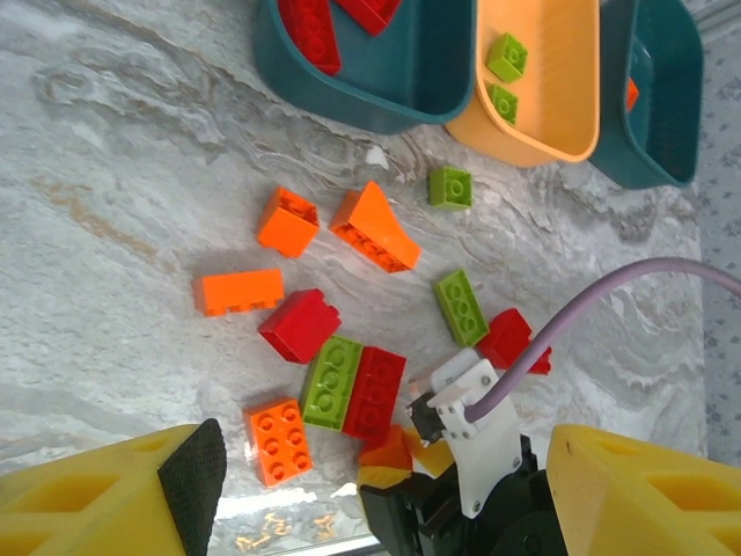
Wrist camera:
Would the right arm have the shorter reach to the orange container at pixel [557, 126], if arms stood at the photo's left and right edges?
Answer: Yes.
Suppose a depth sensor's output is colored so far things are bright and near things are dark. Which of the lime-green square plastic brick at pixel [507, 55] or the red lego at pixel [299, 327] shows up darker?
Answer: The red lego.
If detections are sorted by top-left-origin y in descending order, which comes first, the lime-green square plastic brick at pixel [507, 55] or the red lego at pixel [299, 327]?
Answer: The red lego.
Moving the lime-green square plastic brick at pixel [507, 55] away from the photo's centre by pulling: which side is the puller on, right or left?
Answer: Right.
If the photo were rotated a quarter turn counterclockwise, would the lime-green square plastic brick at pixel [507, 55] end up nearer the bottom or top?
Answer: Top.
